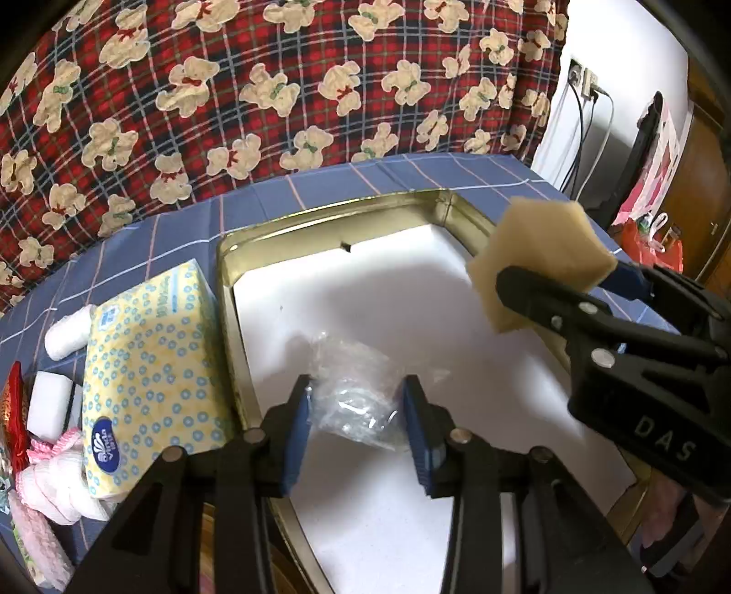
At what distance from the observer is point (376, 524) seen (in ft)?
0.355

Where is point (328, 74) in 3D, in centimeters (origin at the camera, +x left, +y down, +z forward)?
(3.5, -29.2, 24.9)

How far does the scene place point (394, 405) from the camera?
0.104 meters

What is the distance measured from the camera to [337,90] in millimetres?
271

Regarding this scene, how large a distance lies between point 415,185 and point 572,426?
313 millimetres

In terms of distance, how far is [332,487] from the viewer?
11.9 centimetres

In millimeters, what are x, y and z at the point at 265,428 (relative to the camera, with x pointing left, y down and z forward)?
(30, 38, 82)

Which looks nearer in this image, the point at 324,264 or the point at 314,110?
the point at 324,264

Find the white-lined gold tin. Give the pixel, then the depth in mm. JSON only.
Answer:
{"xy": [320, 215], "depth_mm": 197}

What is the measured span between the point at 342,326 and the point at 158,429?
0.412ft

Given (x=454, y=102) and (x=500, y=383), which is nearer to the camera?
(x=500, y=383)

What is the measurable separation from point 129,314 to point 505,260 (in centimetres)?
20.1

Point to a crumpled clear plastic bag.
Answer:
(354, 393)

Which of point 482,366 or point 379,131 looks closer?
point 482,366

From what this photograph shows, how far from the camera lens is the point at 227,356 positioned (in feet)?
0.381

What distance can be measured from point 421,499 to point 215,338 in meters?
0.137

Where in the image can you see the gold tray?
(234, 331)

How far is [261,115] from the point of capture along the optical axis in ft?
0.847

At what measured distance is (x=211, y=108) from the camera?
217 millimetres

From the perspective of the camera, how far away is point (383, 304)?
0.637ft

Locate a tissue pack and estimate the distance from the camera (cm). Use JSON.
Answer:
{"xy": [151, 361], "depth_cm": 10.7}
